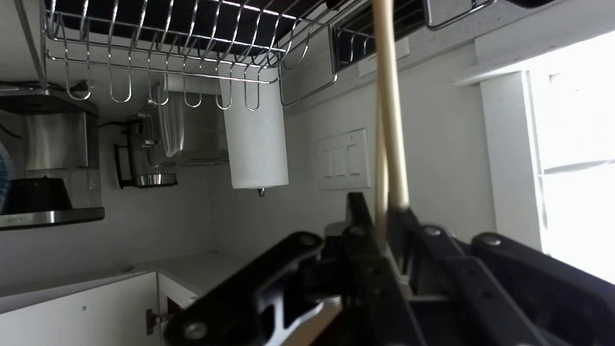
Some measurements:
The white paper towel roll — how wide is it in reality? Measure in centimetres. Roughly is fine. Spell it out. Eleven centimetres
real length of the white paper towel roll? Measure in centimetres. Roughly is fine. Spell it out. Twenty-one centimetres
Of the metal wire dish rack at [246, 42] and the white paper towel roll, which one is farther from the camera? The white paper towel roll
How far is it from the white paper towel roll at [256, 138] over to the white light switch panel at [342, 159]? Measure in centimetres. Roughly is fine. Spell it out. Twenty-one centimetres
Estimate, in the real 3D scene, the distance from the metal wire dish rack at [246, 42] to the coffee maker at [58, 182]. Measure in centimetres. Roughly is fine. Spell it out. Seventy centimetres
